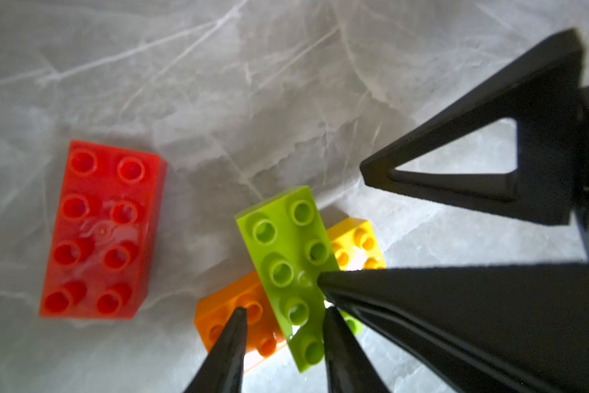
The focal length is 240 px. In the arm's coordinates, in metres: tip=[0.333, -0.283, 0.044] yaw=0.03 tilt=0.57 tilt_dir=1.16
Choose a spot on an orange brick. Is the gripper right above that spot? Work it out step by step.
Orange brick: at (210, 317)
Going straight down, the gripper lands at: (284, 322)
Error right in the picture ~ -0.029 m
Error up in the picture ~ -0.001 m
Picture right, in the arm's axes = (cos(yaw), sin(yaw)) = (cos(0.03), sin(0.03)) = (1.000, 0.030)
Picture up, in the arm's axes = (-sin(yaw), cos(yaw)) = (-0.030, 1.000)
Move = error right * picture right + error up * picture up = -0.029 * (1.000, 0.030) + (-0.001) * (-0.030, 1.000) = (-0.029, -0.002) m
Target = tip + move = (0.333, -0.283) + (-0.029, -0.002) = (0.304, -0.285) m
Distance to move = sqrt((-0.029)**2 + (-0.002)**2) = 0.029 m
Lined up (within 0.02 m)? 0.029 >= 0.02, so no
